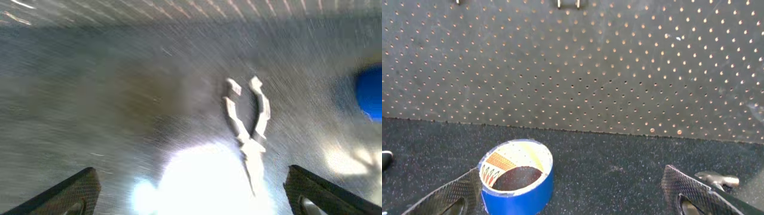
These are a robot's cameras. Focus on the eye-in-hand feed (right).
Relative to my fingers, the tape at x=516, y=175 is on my left.
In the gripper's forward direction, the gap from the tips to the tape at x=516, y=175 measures 5.0 in.
